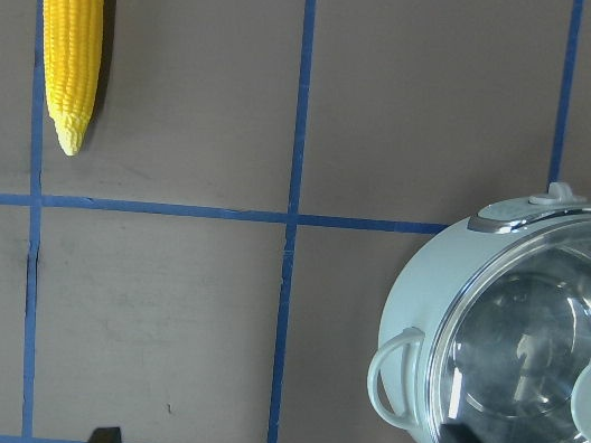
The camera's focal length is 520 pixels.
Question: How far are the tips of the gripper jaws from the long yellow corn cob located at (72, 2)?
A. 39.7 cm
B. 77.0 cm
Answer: A

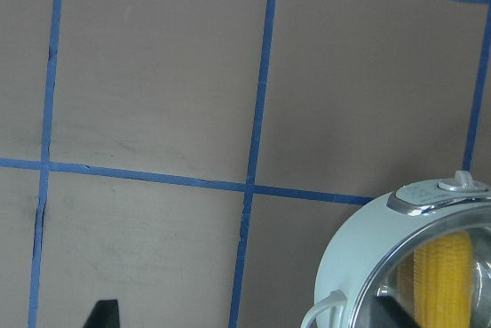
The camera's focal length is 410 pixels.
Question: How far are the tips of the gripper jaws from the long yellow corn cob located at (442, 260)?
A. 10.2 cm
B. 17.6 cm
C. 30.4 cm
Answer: C

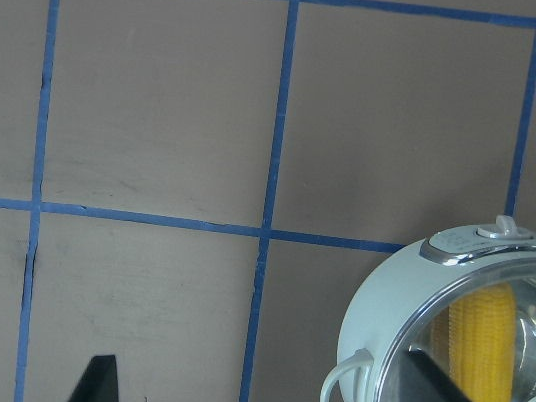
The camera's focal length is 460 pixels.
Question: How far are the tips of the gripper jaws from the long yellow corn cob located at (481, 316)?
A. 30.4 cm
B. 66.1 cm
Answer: A

